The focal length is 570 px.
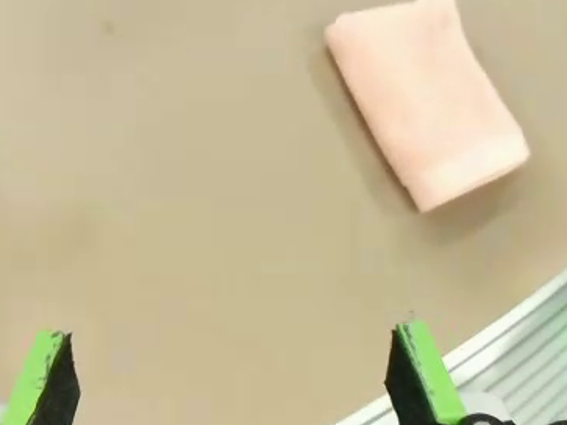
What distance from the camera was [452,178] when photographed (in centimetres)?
61.6

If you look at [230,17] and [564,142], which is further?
[564,142]

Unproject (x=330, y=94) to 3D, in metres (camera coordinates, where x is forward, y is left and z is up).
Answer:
(0.665, -0.057, 0.140)

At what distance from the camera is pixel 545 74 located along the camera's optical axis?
32.88 inches

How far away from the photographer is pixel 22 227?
493 millimetres

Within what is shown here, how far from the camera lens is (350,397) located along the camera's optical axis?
0.560 metres

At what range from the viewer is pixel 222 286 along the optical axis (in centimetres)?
54.7

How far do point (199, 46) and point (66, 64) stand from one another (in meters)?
0.154

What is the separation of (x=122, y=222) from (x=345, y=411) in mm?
294

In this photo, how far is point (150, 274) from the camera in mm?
525

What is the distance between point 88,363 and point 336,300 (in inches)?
10.16

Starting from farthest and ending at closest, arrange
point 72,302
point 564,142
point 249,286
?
point 564,142 → point 249,286 → point 72,302

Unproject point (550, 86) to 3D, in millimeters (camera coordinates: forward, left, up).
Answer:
(829, -434, 196)

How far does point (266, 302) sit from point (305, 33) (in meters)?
0.339

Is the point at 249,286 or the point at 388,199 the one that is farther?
the point at 388,199

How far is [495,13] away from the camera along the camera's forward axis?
2.742ft

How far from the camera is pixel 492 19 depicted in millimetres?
827

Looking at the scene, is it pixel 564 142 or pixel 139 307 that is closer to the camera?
pixel 139 307

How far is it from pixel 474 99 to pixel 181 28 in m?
0.367

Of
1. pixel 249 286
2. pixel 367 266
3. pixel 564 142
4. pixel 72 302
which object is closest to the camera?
pixel 72 302

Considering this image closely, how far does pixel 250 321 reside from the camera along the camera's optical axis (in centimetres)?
54.6

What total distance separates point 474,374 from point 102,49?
669mm

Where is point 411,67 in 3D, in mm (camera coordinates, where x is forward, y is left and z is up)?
(646, -154, 170)
